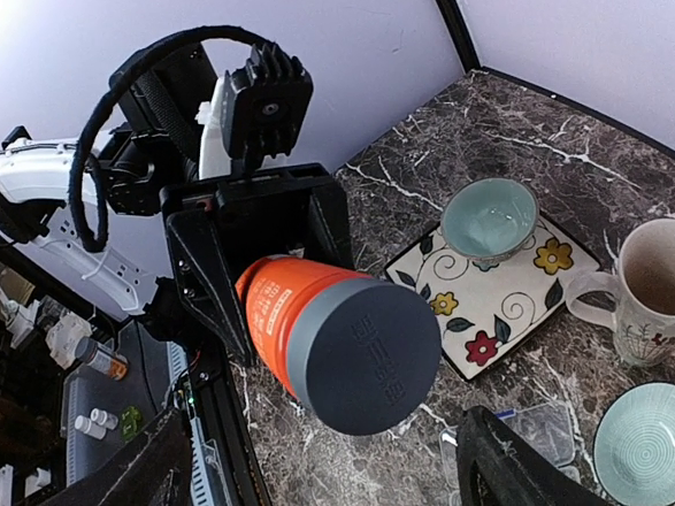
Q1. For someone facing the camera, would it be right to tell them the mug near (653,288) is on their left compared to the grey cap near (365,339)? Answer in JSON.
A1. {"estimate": "yes"}

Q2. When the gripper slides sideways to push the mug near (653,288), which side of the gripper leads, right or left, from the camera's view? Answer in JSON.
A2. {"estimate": "right"}

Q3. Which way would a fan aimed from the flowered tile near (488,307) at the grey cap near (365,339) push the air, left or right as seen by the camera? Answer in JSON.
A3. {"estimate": "left"}

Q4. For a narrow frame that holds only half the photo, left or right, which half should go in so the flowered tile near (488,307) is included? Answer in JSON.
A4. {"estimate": "right"}

